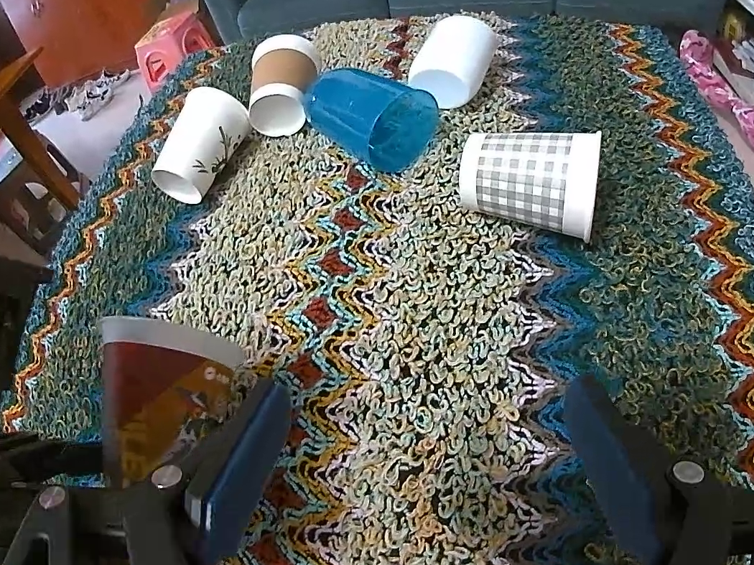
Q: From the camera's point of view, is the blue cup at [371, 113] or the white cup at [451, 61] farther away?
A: the white cup
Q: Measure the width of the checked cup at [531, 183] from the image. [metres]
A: approximately 0.057 m
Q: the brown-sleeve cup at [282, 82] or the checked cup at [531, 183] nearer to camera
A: the checked cup
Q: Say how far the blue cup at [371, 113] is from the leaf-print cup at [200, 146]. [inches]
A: approximately 5.8 in
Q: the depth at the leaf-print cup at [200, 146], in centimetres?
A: approximately 31.6 cm
